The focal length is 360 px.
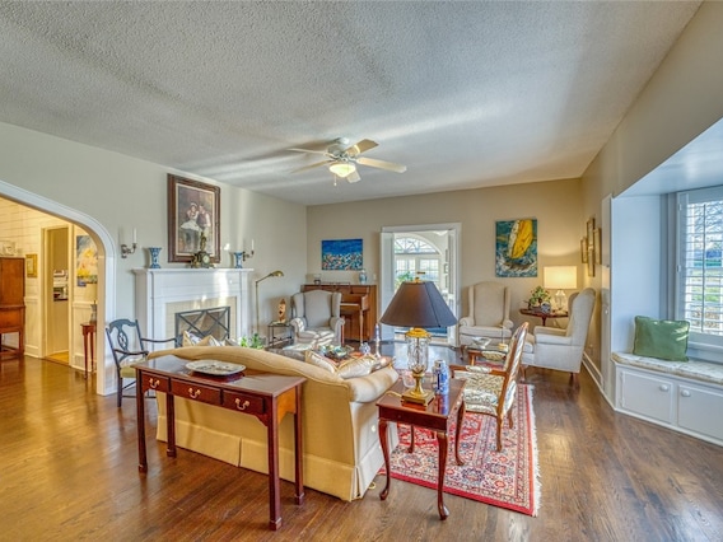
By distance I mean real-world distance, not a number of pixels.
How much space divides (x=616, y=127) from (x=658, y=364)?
2284 mm

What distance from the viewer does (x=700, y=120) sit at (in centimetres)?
218

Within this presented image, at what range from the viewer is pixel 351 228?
754 cm

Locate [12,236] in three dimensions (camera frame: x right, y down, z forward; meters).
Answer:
(-6.09, -0.61, 6.01)

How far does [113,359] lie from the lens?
4.07 meters

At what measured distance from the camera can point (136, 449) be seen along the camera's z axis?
2846 mm

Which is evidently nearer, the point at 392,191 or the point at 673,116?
the point at 673,116

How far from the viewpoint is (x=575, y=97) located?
305cm

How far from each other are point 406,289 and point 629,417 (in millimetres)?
2903

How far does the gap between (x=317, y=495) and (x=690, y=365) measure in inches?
132

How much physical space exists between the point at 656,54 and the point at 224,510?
398 cm

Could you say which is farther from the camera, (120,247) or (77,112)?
(120,247)

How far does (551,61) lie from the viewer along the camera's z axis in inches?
98.5

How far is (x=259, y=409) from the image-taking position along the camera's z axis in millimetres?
2058

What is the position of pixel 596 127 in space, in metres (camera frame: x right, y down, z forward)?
(2.32, -1.43, 3.74)

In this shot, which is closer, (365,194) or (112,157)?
(112,157)

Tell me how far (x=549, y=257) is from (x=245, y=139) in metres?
5.01

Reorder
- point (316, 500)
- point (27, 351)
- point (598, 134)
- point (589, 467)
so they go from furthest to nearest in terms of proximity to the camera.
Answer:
point (27, 351)
point (598, 134)
point (589, 467)
point (316, 500)

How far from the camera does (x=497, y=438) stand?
2.89m

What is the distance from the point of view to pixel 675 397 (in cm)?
329

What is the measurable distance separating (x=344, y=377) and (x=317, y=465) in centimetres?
61

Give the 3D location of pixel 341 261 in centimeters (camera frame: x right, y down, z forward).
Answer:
(-44, -20, 762)

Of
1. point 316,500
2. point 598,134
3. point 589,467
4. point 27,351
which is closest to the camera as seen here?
point 316,500
